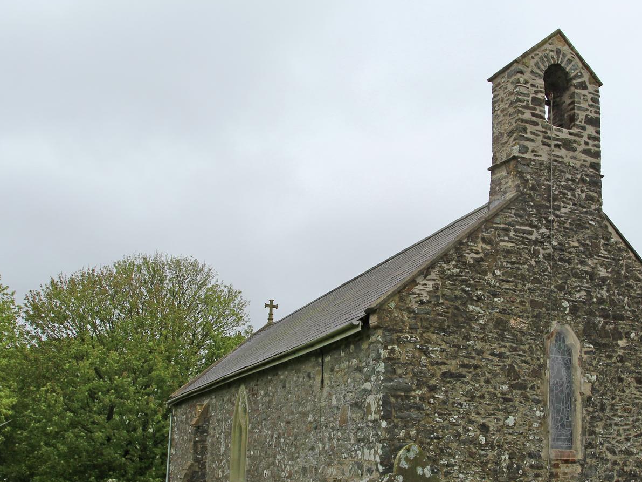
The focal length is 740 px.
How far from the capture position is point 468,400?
12.5 meters

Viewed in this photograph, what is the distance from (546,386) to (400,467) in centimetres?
564

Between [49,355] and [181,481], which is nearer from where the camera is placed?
[181,481]

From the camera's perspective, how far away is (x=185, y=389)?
2523 centimetres

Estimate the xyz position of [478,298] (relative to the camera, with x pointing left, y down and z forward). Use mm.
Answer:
(-2811, 1029, 13073)

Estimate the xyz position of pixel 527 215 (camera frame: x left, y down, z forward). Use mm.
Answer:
(-3922, -481, 13896)

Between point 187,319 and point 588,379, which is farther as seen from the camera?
point 187,319

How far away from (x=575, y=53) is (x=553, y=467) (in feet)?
27.5

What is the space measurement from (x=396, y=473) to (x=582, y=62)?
1050 cm

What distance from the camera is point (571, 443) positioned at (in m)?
13.2

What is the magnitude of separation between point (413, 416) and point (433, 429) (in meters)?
0.41

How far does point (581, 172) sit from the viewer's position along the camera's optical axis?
14.8m

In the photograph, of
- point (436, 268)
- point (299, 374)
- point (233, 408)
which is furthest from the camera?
point (233, 408)

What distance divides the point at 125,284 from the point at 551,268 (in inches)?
1006

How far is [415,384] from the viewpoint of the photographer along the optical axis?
479 inches

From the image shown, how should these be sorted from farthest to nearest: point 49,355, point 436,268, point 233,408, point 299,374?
point 49,355 → point 233,408 → point 299,374 → point 436,268

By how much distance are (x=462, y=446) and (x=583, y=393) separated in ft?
9.41

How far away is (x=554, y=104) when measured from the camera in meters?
15.7

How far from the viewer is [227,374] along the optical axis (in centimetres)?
2020

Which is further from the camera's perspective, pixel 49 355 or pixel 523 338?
pixel 49 355

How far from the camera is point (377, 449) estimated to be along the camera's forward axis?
11.7m

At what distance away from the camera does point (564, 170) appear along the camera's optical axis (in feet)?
48.0

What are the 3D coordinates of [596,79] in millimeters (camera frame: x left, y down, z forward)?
(-5822, -3410, 15421)
